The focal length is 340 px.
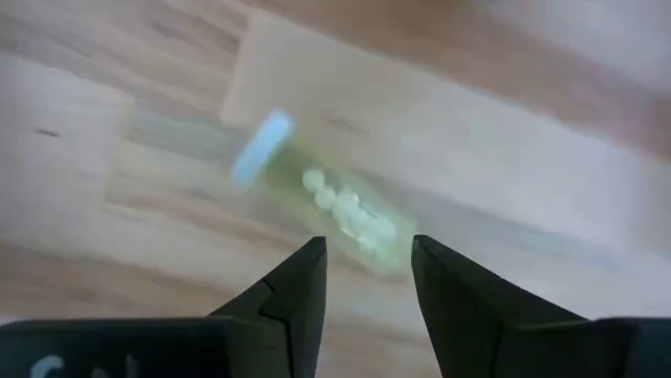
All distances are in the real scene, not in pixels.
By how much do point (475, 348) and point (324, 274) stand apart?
0.135ft

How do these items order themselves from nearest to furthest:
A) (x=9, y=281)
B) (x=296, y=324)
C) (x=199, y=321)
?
(x=199, y=321), (x=296, y=324), (x=9, y=281)

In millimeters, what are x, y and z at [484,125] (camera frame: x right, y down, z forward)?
(59, -27, 137)

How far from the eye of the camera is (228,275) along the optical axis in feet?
0.419

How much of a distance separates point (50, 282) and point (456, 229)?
0.502 ft

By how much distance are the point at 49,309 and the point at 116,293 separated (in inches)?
0.91

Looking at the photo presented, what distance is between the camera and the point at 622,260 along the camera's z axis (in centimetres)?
14.8

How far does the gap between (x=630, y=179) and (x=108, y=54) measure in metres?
0.216

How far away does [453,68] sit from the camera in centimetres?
13.5

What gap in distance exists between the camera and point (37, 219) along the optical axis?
0.389 feet

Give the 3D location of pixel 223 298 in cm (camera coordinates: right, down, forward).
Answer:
(-4.4, 4.0, 12.8)

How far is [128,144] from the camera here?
12.1cm

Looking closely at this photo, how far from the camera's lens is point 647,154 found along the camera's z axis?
14.8 centimetres

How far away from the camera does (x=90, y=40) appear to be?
0.118 m

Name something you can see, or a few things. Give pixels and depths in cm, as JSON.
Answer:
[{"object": "pale yellow-green bottle", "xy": [336, 205], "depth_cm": 13.2}]

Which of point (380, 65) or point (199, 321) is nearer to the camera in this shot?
point (199, 321)

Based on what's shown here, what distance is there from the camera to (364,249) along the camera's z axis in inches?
5.27
